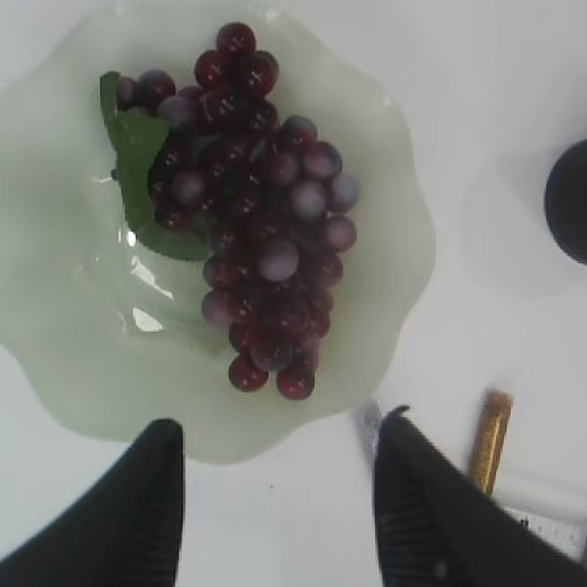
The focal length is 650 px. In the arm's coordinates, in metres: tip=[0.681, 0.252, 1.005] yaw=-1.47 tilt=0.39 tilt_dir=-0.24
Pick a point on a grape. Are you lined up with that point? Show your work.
Grape: at (278, 255)
Going straight down, the gripper lands at: (216, 356)
Offset right in the picture ~ 0.021 m
Offset up in the picture ~ 0.049 m
Picture right, in the arm's axes = (cos(yaw), sin(yaw)) = (cos(-1.47), sin(-1.47)) = (0.101, -0.995)
Picture up, in the arm's axes = (-sin(yaw), cos(yaw)) = (0.995, 0.101)
Move = offset right * picture right + offset up * picture up = 0.021 * (0.101, -0.995) + 0.049 * (0.995, 0.101) = (0.051, -0.016) m
Target = tip + move = (0.681, 0.252) + (0.051, -0.016) = (0.732, 0.236) m
Distance to move = sqrt(0.051**2 + (-0.016)**2) = 0.053 m
Lined up (within 0.02 m)? 0.053 >= 0.02, so no
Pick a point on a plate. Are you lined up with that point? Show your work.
Plate: at (98, 315)
Going straight down, the gripper lands at: (216, 356)
Offset right in the picture ~ -0.061 m
Offset up in the picture ~ 0.021 m
Picture right, in the arm's axes = (cos(yaw), sin(yaw)) = (cos(-1.47), sin(-1.47)) = (0.101, -0.995)
Picture up, in the arm's axes = (-sin(yaw), cos(yaw)) = (0.995, 0.101)
Move = offset right * picture right + offset up * picture up = -0.061 * (0.101, -0.995) + 0.021 * (0.995, 0.101) = (0.015, 0.063) m
Target = tip + move = (0.681, 0.252) + (0.015, 0.063) = (0.696, 0.315) m
Distance to move = sqrt(0.015**2 + 0.063**2) = 0.065 m
Lined up (within 0.02 m)? 0.065 >= 0.02, so no
